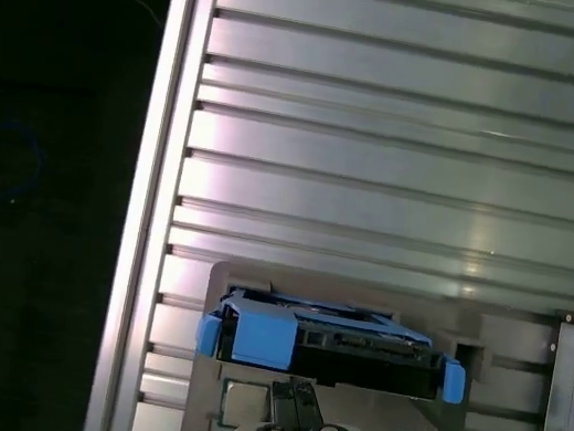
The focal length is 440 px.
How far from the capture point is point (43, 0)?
1167mm

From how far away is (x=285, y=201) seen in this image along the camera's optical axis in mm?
353

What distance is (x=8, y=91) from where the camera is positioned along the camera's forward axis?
113.7cm

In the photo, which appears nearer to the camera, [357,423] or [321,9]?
[357,423]

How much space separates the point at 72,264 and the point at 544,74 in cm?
109.4

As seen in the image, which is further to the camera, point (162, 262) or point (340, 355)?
point (162, 262)

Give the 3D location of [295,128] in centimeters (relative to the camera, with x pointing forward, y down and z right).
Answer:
(35.8, -7.0, 0.6)

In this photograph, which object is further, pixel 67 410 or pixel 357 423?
pixel 67 410

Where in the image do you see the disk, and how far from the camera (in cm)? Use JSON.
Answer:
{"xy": [328, 339], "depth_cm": 19.5}

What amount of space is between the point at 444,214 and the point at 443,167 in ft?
0.13

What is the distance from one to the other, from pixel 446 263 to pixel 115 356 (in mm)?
275

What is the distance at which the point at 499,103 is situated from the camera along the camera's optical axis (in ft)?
1.20

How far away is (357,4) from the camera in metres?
0.37

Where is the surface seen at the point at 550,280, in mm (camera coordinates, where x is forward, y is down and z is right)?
(359, 53, 213)

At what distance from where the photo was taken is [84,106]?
1142mm

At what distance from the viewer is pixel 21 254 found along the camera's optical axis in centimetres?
110.3

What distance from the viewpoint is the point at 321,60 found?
36.2 cm

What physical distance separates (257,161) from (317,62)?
0.10 m
